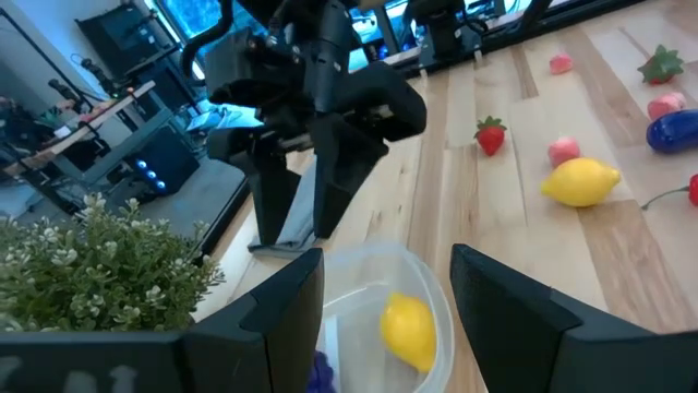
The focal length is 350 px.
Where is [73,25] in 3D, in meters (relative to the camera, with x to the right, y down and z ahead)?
(-2.806, -1.751, 3.518)

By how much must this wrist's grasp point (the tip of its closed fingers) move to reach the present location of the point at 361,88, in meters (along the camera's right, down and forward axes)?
(-0.005, -0.088, 0.111)

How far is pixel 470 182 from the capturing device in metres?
0.422

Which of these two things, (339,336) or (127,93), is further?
(127,93)

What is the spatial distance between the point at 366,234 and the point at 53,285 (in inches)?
11.60

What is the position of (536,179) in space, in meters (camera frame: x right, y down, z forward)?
(0.199, -0.022, 0.382)

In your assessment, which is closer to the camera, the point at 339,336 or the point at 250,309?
the point at 250,309

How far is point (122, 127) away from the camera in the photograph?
11.504ft

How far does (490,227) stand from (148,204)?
11.970ft

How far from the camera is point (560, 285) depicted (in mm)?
285

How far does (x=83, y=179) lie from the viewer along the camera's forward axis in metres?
2.953

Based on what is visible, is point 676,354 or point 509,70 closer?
point 676,354

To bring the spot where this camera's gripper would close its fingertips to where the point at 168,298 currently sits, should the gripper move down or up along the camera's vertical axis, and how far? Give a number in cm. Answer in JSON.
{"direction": "down", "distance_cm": 5.9}

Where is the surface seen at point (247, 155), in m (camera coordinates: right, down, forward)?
(-0.084, -0.035, 0.281)

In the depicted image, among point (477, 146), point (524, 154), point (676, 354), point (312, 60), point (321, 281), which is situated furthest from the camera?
point (477, 146)

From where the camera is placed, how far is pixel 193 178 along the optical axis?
10.978 ft

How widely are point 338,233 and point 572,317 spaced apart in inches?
15.65

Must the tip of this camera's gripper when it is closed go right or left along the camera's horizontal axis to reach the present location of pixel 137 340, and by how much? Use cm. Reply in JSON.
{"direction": "left", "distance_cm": 3.2}

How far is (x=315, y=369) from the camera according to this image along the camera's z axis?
268 millimetres

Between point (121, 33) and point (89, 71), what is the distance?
54.2cm

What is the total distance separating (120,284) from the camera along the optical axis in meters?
0.256

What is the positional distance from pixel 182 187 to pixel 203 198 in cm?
61.1

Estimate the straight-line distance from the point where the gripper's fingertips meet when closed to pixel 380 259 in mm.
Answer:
274

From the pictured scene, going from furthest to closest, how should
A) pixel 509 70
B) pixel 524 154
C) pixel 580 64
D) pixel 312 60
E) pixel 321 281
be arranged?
pixel 509 70 > pixel 580 64 > pixel 524 154 > pixel 312 60 > pixel 321 281

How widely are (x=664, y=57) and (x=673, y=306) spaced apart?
12.17 inches

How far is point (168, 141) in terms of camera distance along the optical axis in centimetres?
337.7

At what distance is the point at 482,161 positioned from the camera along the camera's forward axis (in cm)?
44.3
